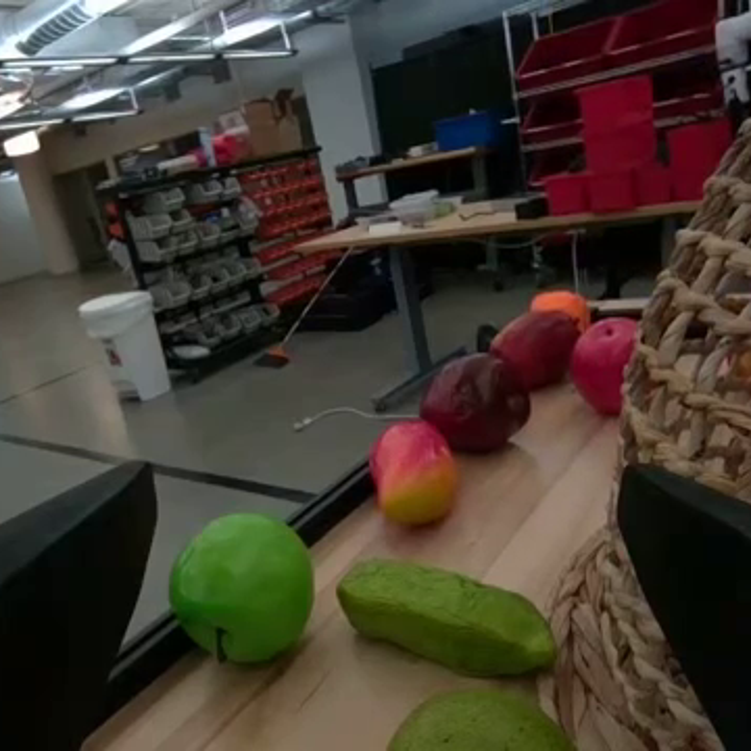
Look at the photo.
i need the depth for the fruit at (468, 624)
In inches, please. approximately 12.9 in
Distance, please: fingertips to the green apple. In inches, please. approximately 10.7 in
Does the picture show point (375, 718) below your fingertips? yes
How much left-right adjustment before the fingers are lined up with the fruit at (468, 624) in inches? 2.0 in right
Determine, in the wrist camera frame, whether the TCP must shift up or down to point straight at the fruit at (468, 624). down
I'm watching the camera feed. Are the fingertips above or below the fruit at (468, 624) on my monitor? above
